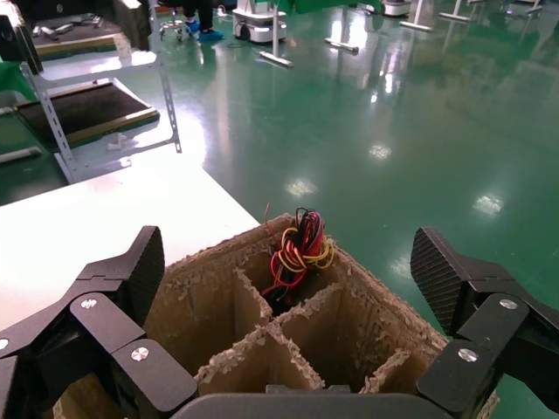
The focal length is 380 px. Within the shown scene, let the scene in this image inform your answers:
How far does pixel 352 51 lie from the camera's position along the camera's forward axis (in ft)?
13.727

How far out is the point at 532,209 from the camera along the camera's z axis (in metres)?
2.060

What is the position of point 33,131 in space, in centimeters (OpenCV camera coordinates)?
(-109.0, -34.7, 163.1)

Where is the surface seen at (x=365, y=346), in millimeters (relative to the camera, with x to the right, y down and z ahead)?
(91, 146, 406)

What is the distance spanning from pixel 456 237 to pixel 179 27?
4.314 metres

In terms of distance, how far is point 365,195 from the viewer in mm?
2145

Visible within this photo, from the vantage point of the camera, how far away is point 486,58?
4.034 m

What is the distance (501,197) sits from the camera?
2.138 meters

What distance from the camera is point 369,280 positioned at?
1.241ft

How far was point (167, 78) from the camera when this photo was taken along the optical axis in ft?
5.318

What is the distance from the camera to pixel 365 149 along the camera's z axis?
8.399 ft

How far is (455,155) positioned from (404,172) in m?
0.431

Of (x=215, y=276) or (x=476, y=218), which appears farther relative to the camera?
(x=476, y=218)

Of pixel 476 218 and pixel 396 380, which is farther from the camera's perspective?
pixel 476 218

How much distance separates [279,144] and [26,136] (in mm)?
1641

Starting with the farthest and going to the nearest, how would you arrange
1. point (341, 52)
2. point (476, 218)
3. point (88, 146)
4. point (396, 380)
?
point (341, 52) > point (476, 218) > point (88, 146) > point (396, 380)

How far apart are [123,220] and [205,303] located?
1.699ft

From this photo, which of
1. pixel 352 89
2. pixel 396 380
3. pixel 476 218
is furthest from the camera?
pixel 352 89

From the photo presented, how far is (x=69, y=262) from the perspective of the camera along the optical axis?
752mm

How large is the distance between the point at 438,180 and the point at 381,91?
136.7 centimetres

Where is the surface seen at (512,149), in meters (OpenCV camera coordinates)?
(1.527, -0.393, 2.563)

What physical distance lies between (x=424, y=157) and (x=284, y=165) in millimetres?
905

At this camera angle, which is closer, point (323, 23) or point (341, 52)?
point (341, 52)
